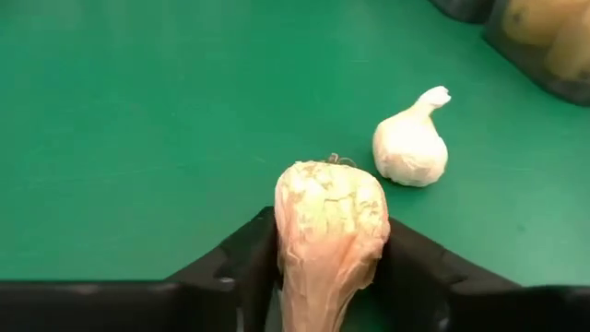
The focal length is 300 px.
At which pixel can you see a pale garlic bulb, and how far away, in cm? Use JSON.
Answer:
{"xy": [330, 226], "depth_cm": 8.4}

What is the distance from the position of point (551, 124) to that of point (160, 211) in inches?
8.33

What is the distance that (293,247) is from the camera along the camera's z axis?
0.084m

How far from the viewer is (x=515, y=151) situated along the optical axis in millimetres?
151

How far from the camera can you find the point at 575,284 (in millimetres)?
106

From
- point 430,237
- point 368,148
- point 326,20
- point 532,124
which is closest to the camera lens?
point 430,237

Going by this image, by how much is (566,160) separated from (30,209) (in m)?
0.234

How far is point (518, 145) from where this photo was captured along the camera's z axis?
0.509 feet

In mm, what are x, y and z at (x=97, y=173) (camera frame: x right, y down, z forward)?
(-78, 2, 114)

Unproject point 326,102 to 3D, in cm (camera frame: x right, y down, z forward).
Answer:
(1.6, -3.6, 16.3)

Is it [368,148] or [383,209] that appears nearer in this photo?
[383,209]

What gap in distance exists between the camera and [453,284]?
0.201ft

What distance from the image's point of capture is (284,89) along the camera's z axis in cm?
16.7

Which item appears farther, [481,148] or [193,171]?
[481,148]

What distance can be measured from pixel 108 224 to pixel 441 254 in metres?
0.103

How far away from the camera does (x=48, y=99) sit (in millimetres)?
143

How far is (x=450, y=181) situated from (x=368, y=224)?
67mm

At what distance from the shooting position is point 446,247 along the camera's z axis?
7.1 centimetres
